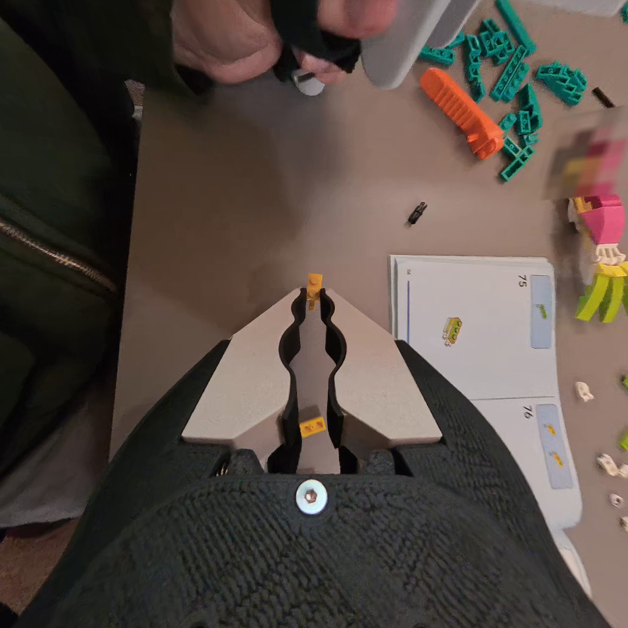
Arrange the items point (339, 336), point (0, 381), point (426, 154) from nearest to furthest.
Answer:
point (339, 336), point (0, 381), point (426, 154)

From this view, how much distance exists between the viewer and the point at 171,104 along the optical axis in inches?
6.39

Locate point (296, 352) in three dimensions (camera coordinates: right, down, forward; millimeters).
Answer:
(-8, 16, 114)

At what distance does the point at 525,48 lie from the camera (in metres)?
0.200

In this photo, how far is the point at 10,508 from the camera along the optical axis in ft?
0.731

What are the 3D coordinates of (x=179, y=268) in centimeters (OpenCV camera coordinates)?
(-8.2, -2.8, 16.0)

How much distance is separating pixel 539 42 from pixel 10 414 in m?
0.455

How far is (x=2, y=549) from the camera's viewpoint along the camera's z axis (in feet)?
2.335

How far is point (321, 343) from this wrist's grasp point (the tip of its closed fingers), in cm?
3.8

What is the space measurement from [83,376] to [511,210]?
33.3 centimetres

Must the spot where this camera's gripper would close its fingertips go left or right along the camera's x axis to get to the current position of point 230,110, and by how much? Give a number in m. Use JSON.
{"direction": "left", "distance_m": 0.053}

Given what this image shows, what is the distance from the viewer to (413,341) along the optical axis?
0.591 ft

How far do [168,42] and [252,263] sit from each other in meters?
0.109

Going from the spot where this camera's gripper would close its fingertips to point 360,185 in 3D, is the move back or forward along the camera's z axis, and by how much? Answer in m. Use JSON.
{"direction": "forward", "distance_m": 0.027}

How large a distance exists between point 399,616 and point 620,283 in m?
0.257

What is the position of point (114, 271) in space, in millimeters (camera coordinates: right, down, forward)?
(-132, -28, 174)

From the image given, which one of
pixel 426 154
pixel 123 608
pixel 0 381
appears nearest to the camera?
pixel 123 608

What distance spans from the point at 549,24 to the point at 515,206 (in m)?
0.152

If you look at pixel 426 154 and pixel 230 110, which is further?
pixel 426 154

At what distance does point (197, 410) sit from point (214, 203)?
0.449 feet

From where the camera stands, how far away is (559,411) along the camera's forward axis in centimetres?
19.3

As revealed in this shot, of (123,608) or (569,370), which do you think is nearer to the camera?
(123,608)

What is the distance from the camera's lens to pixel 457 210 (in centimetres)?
19.1

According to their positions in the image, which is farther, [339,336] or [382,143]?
[382,143]

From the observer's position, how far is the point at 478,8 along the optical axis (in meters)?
0.198

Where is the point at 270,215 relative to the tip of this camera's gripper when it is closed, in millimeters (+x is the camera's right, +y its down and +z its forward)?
(-28, -50, 17)

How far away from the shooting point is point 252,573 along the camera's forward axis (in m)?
0.041
